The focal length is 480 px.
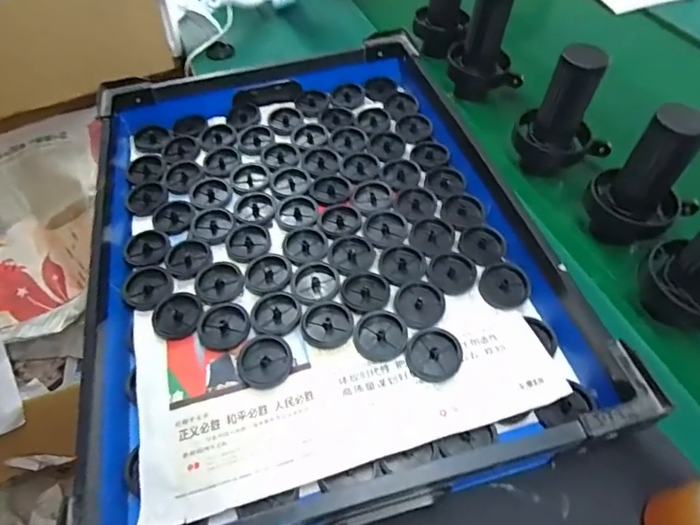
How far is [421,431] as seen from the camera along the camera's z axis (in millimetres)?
425

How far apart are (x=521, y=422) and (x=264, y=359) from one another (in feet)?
0.81

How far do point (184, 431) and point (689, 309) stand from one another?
0.51 m

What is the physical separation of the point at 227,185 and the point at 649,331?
535 millimetres

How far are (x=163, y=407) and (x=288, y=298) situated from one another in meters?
0.16

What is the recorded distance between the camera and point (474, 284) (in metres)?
0.52

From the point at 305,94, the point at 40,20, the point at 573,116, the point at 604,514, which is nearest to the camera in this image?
the point at 604,514

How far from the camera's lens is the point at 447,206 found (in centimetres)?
58.4

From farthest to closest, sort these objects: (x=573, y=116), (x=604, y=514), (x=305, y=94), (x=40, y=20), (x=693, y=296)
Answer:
(x=40, y=20), (x=305, y=94), (x=573, y=116), (x=693, y=296), (x=604, y=514)

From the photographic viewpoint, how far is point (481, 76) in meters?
0.77

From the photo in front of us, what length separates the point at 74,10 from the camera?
3.122 ft

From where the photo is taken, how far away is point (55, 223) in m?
1.02

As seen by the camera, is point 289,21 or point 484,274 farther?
point 289,21

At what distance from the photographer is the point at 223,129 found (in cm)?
70.2

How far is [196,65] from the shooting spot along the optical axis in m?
0.88

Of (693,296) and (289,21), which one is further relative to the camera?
(289,21)

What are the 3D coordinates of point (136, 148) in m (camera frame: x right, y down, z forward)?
(-0.314, -0.168, 0.704)

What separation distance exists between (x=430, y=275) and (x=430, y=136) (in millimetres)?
249

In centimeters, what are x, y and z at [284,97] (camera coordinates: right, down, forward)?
(-10.1, -25.3, 73.6)

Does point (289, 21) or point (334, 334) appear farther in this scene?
point (289, 21)

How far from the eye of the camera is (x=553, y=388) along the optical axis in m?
0.44

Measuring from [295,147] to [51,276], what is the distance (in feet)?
2.25

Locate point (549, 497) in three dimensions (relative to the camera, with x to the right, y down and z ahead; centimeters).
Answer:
(17.0, 20.0, 40.6)
